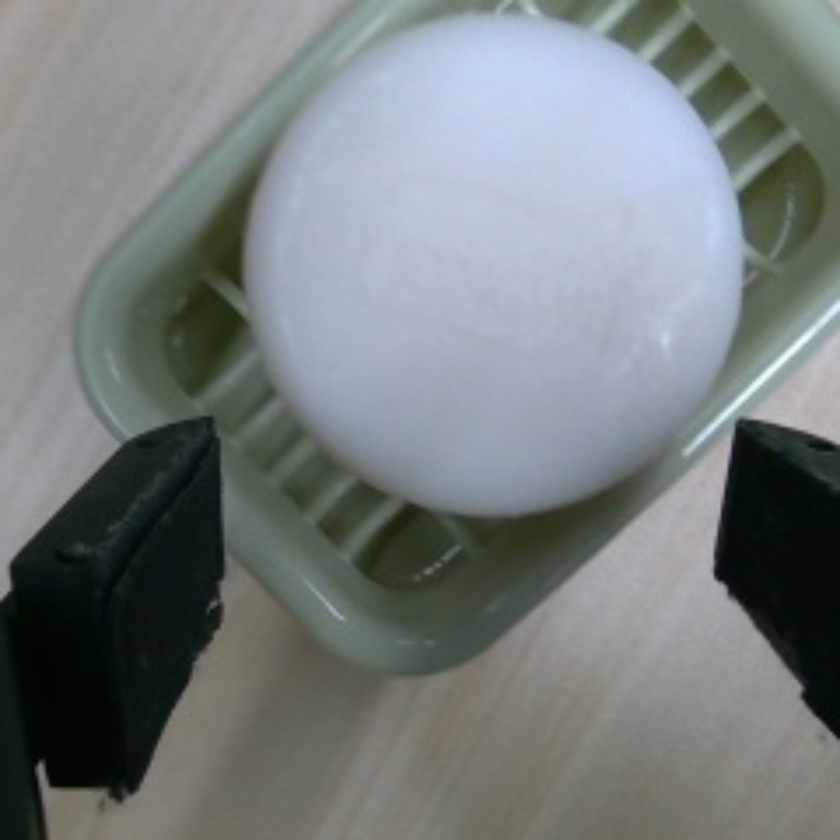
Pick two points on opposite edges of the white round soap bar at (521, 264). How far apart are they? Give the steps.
True span ≈ 6.7 cm
Opposite edges: (246, 264), (740, 264)
Span in pixels = 740 − 246 = 494 px
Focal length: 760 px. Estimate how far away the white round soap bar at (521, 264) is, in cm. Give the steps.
Distance from the camera = focal length × true span ÷ span in pixels = 760 × 6.7 ÷ 494 = 10.3 cm
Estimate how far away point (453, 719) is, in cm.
15.4
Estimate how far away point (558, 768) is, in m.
0.155
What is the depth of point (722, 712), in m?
0.154
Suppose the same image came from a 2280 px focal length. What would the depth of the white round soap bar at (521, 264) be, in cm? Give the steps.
Distance from the camera = focal length × true span ÷ span in pixels = 2280 × 6.7 ÷ 494 = 30.9 cm
